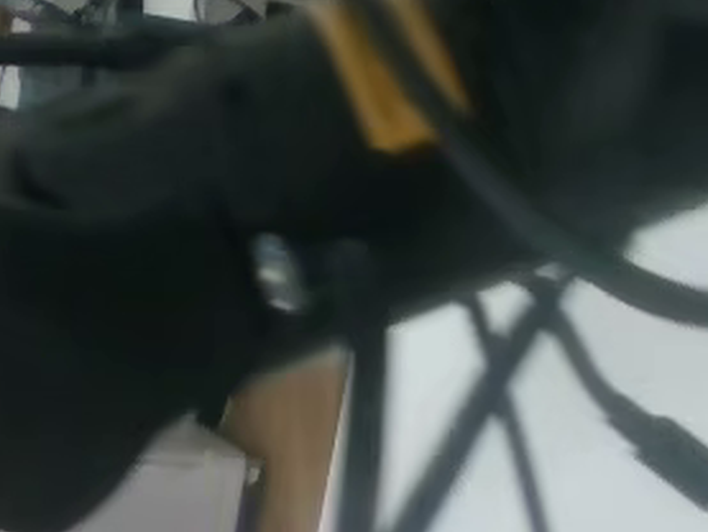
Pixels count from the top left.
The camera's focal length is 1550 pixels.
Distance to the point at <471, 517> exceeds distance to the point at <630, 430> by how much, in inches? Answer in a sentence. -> It's 4.0 inches deeper.
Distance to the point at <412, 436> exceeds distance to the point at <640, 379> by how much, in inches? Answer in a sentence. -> It's 6.4 inches deeper.
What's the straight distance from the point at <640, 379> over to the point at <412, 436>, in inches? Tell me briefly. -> About 7.3 inches apart.
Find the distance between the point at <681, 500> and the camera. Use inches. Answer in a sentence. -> The camera is 21.1 inches from the point at <681, 500>.
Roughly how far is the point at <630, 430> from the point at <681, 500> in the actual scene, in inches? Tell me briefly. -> approx 1.6 inches
